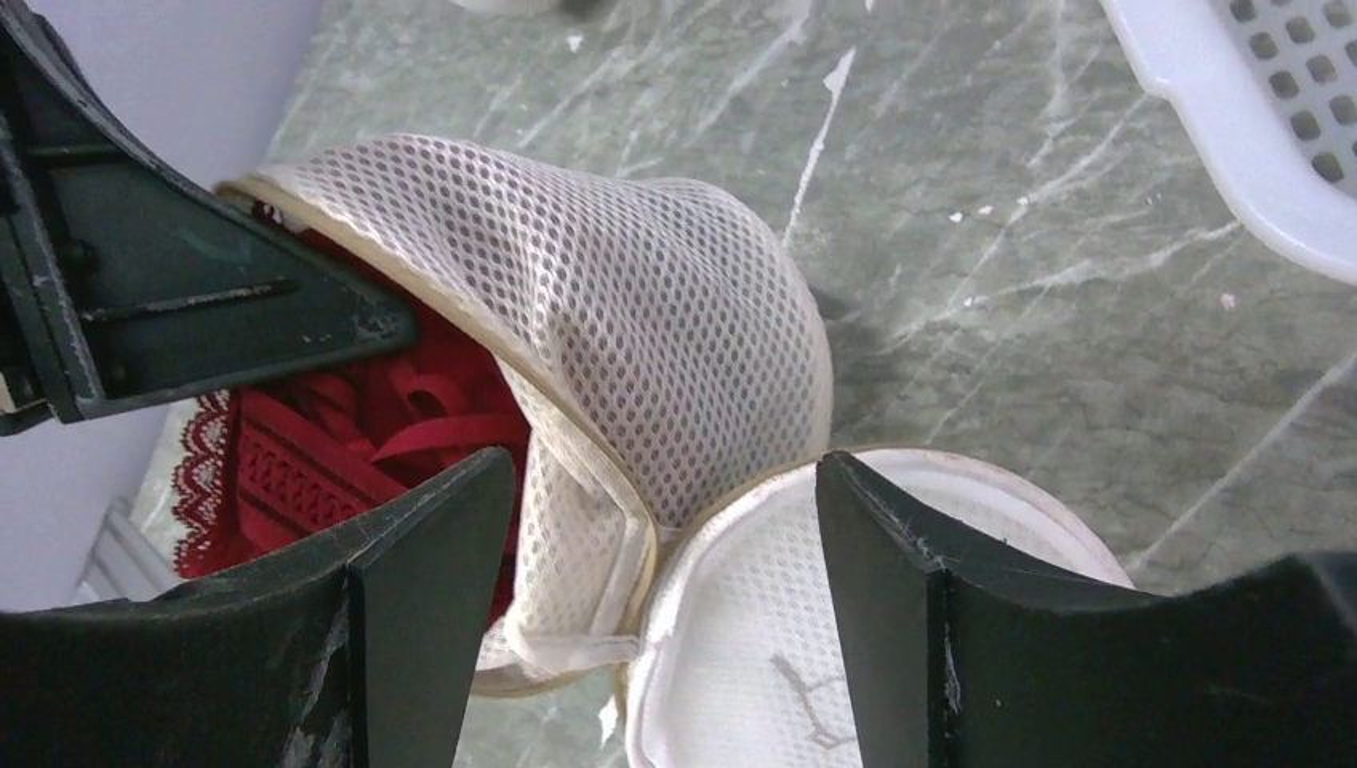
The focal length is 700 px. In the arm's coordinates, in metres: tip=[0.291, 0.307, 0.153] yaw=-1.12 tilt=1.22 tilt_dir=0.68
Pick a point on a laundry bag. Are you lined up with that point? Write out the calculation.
Laundry bag: at (620, 352)
Going straight down, the gripper lands at: (761, 490)
Error right in the picture ~ -0.033 m
Error up in the picture ~ 0.038 m
Picture right, in the arm's axes = (cos(yaw), sin(yaw)) = (cos(-1.12), sin(-1.12)) = (0.436, -0.900)
Picture up, in the arm's axes = (-sin(yaw), cos(yaw)) = (0.900, 0.436)
Move = error right * picture right + error up * picture up = -0.033 * (0.436, -0.900) + 0.038 * (0.900, 0.436) = (0.020, 0.046) m
Target = tip + move = (0.291, 0.307) + (0.020, 0.046) = (0.311, 0.353) m
Length of the move = sqrt(0.020**2 + 0.046**2) = 0.050 m
Lined up (within 0.02 m)? 0.050 >= 0.02, so no
